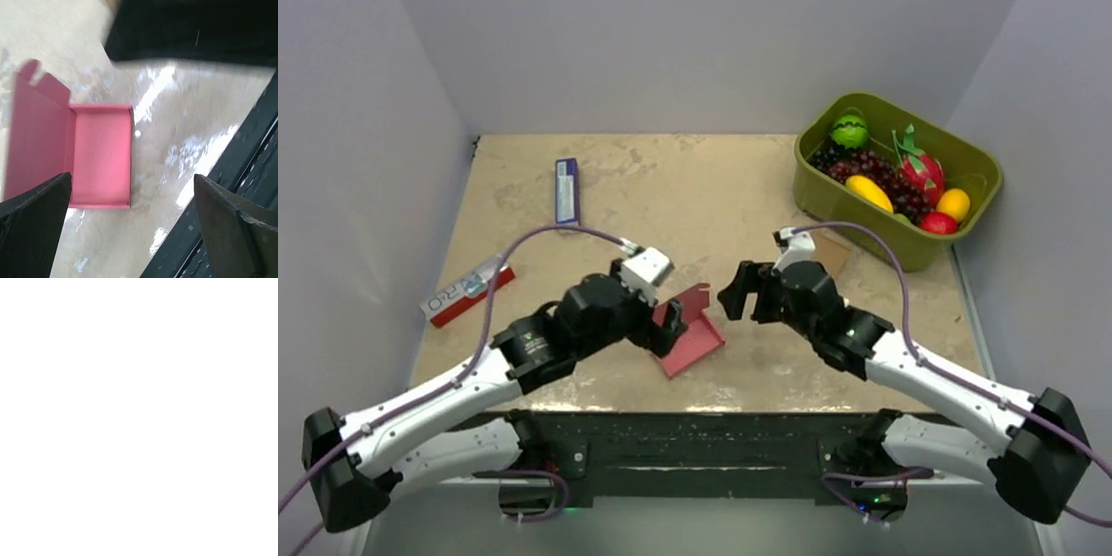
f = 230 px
I want to know how far the box seen at (100, 153) is from the surface at (219, 259). Measure in mm. Roughly is fine.
228

Between the surface at (245, 178) and the surface at (54, 52), how far is it? Measure in mm. Roughly is fine.
319

What is the depth value of the box seen at (100, 153)? Measure in mm. Roughly is fine.
306

How far does the camera sit from the surface at (209, 59)? Measure in mm. Roughly is fine.
83

The surface at (75, 202) from the surface at (157, 64), distance? Measure in mm. Roughly is fine.
219

is the surface at (54, 52) nearer to camera compared to the surface at (219, 259)
no

Find the distance between the surface at (245, 178) and the camera. Measure in mm. Roughly is fine.
295

Camera-to-surface at (198, 135) range? Measure in mm. Roughly is fine.
306

